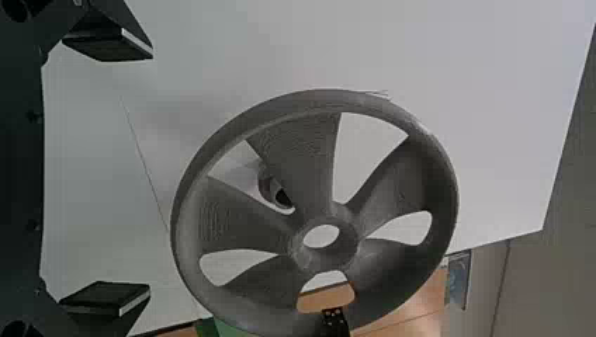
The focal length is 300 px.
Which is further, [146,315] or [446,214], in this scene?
[146,315]

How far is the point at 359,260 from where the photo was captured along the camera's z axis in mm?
344

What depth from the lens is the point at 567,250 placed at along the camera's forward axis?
1.83 metres

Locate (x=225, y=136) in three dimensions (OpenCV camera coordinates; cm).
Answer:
(-5.8, -2.7, 24.4)

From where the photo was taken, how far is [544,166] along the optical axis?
0.63 metres

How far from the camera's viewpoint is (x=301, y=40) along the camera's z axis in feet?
1.44

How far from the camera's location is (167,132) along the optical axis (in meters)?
0.45

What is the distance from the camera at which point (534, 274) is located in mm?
2098

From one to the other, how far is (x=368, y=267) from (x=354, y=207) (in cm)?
9.2

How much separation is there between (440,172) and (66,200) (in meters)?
0.52

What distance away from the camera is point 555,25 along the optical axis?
51.6cm

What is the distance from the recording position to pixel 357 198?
31.4cm

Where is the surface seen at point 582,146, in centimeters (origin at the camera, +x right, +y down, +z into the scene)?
(155.1, -13.0, 163.5)

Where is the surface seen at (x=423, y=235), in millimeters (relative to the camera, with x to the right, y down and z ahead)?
(265, 136, 634)

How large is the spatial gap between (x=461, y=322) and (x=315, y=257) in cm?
287.4

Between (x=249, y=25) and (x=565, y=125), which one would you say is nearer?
(x=249, y=25)

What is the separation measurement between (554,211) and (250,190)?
2.16m

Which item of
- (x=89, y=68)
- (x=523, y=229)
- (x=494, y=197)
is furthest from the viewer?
(x=523, y=229)

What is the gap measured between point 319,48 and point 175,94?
220 millimetres

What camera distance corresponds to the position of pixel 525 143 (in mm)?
598

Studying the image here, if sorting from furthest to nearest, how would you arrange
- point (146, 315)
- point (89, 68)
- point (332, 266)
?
point (146, 315), point (89, 68), point (332, 266)

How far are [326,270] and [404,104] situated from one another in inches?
12.85

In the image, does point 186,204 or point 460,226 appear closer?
point 186,204
